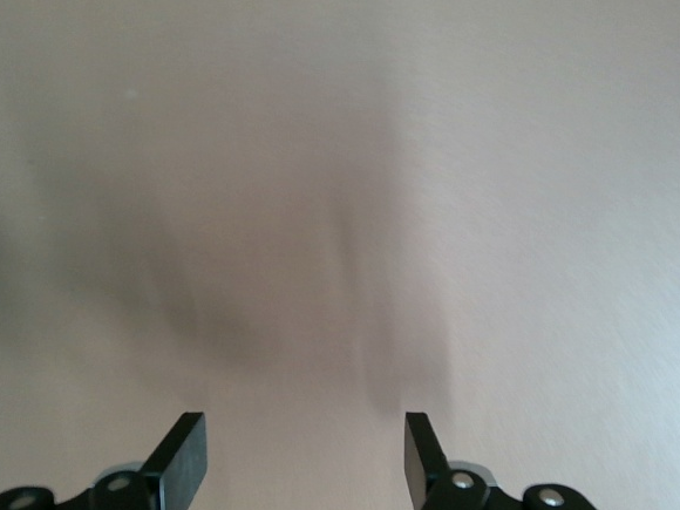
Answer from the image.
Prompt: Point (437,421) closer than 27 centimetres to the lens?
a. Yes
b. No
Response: a

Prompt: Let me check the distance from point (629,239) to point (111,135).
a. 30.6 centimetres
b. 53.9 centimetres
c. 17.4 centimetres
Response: c

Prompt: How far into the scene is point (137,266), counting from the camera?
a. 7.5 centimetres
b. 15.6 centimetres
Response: b

